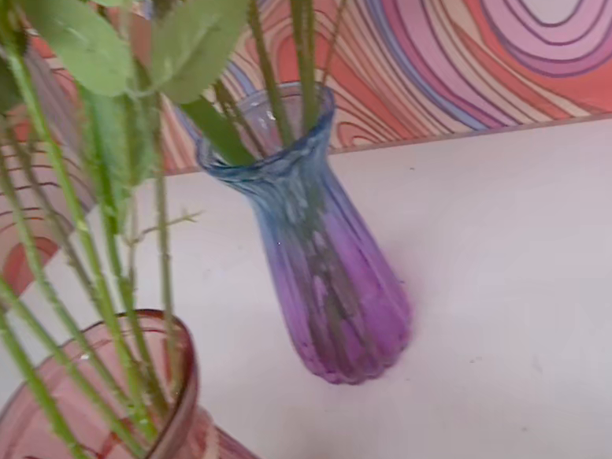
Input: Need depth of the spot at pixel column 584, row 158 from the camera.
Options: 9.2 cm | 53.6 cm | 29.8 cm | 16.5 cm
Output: 53.6 cm
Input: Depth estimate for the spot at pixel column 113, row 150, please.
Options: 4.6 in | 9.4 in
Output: 9.4 in
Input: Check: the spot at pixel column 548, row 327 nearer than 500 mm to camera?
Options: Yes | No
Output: Yes
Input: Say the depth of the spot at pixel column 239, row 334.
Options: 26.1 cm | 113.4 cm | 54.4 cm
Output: 54.4 cm
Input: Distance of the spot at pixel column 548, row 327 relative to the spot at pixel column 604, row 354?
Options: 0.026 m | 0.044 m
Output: 0.044 m
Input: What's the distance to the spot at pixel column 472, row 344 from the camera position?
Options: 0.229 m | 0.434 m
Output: 0.434 m
